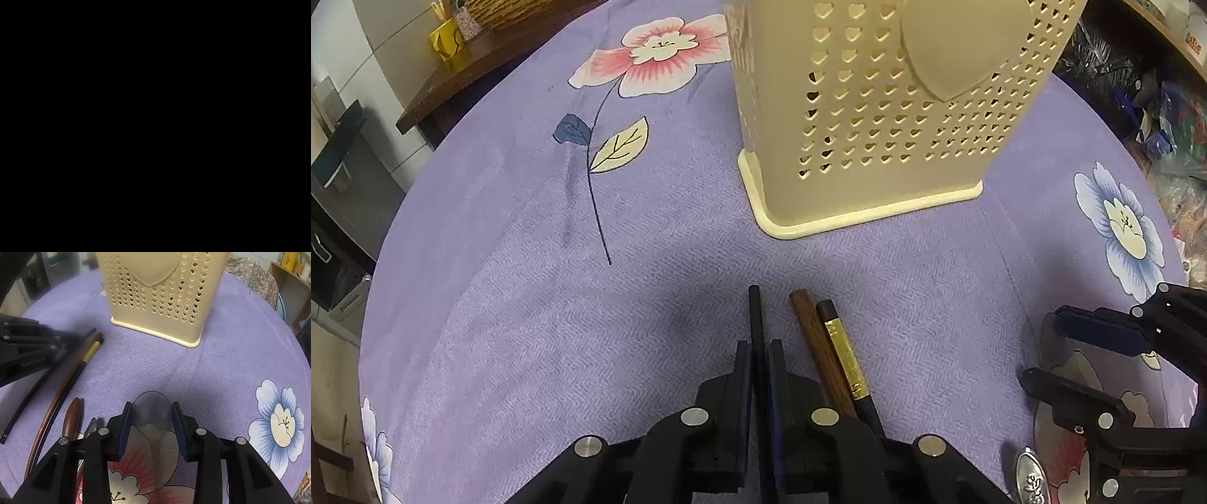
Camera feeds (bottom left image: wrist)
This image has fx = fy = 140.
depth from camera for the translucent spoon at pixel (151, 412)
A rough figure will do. 128mm
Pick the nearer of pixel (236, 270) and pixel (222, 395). pixel (222, 395)
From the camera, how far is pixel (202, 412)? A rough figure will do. 129mm
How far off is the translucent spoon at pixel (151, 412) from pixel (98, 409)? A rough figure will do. 54mm
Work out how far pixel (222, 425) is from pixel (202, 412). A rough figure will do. 27mm
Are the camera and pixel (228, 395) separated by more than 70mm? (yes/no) yes
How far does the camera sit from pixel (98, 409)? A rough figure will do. 127mm
